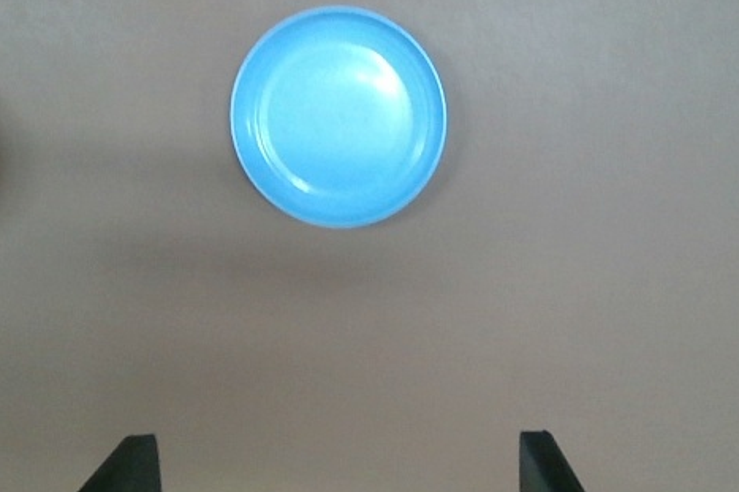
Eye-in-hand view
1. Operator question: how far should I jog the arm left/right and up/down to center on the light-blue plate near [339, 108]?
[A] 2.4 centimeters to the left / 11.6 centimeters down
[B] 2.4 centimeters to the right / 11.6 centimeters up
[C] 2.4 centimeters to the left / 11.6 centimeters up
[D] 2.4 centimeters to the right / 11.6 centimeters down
C
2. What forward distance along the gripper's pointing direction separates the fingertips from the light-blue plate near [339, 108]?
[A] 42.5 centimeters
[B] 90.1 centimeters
A
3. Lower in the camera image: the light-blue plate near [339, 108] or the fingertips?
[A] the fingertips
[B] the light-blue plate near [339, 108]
A
